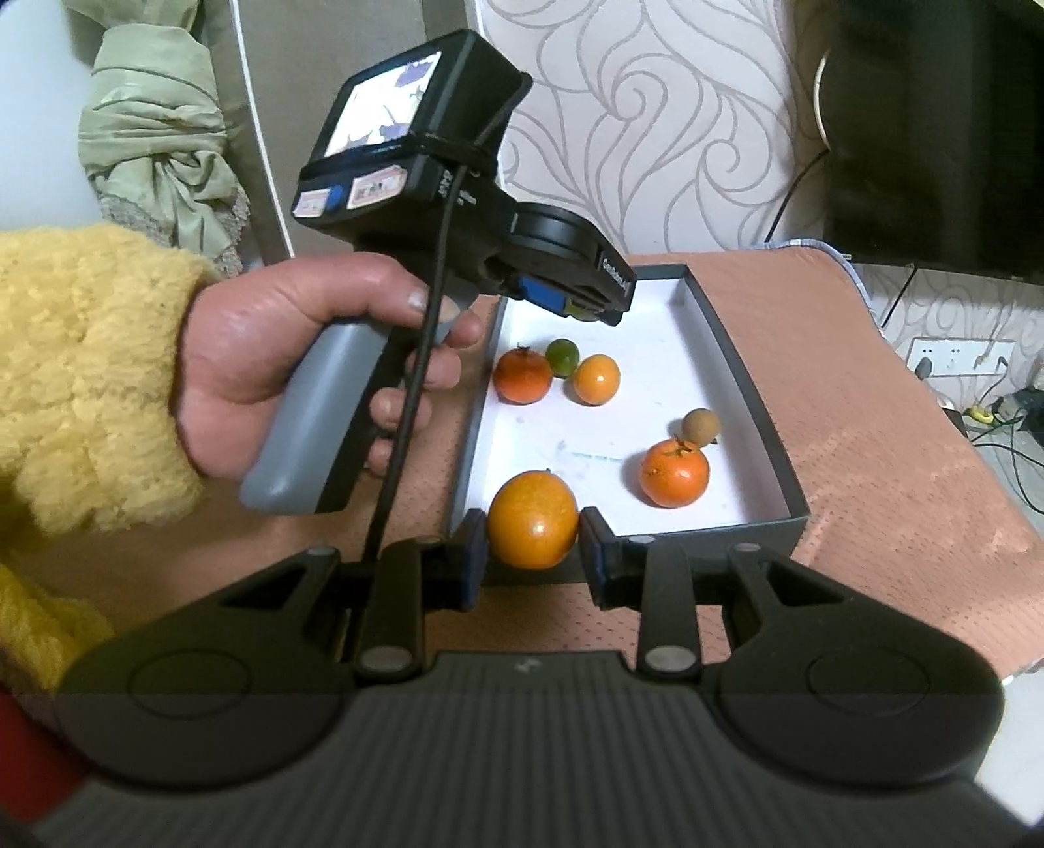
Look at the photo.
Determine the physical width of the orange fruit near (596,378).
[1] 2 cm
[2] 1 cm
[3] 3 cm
3

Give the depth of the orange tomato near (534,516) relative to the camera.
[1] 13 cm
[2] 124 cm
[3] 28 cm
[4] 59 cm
1

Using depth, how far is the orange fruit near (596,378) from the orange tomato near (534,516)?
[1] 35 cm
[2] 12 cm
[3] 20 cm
3

